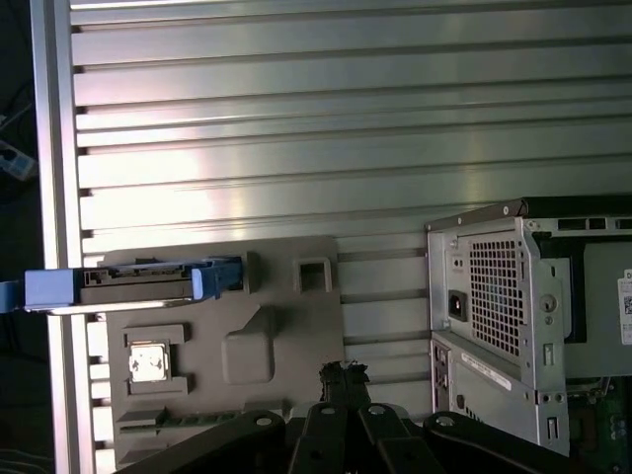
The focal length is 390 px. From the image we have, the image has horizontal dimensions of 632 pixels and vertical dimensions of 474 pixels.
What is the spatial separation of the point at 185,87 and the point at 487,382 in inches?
14.17

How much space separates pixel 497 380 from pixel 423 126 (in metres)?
0.243

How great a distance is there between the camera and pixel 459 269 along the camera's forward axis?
0.334m

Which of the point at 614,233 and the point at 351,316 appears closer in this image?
the point at 614,233

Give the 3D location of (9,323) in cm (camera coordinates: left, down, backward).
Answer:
(91.1, 24.2, -114.7)

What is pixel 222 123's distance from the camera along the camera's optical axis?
14.74 inches

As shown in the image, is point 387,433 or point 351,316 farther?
point 351,316

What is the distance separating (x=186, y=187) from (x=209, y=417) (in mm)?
214

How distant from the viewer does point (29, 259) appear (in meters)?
1.144

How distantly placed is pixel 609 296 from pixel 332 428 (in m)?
0.202

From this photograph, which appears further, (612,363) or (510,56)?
(510,56)

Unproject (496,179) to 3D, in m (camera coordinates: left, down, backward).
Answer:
(-0.177, -0.061, -0.381)

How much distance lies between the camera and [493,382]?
0.246 m

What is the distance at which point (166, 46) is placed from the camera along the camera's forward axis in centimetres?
37.5

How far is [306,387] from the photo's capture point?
363 millimetres

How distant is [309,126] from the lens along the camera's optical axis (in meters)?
0.377

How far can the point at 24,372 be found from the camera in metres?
1.148

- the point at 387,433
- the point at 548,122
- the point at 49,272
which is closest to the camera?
the point at 387,433

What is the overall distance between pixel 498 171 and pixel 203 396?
354mm

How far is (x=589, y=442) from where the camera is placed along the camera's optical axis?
0.358 metres

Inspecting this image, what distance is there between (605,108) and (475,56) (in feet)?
0.463

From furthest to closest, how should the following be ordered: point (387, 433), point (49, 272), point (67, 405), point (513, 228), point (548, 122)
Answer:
point (548, 122)
point (67, 405)
point (513, 228)
point (49, 272)
point (387, 433)

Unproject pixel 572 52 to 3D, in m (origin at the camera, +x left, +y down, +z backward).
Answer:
(-0.257, -0.190, -0.388)
